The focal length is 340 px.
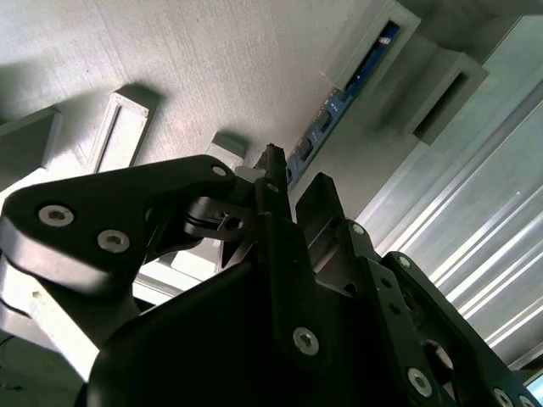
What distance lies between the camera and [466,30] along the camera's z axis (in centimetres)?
14.4

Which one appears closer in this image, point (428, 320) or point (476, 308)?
point (428, 320)

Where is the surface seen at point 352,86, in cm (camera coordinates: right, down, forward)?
(3.2, -4.5, 13.1)

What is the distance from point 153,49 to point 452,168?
0.161m

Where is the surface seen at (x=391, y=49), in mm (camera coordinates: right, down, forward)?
(45, -56, 124)

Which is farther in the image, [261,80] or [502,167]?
[502,167]

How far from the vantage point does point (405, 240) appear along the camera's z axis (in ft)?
0.668

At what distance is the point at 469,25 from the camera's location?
14.3cm

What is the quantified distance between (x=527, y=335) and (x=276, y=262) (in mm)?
262

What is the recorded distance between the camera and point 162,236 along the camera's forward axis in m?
0.106

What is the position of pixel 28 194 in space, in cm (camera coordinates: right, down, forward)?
(-5.3, -0.1, 7.2)

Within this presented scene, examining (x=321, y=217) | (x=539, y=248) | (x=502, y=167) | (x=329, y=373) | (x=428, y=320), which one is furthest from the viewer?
(x=539, y=248)

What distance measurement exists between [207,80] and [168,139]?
35 mm

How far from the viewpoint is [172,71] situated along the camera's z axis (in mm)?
150

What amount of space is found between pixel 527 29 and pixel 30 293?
0.674ft

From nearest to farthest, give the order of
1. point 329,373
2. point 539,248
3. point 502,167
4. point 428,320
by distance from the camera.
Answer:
1. point 329,373
2. point 428,320
3. point 502,167
4. point 539,248

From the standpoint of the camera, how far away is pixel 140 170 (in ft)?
0.318

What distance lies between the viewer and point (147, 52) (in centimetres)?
14.5

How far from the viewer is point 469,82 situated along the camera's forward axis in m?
0.131

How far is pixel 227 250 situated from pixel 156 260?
0.108 m

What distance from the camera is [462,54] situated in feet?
0.413

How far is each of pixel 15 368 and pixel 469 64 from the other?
1.841m

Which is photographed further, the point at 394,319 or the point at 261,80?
the point at 261,80
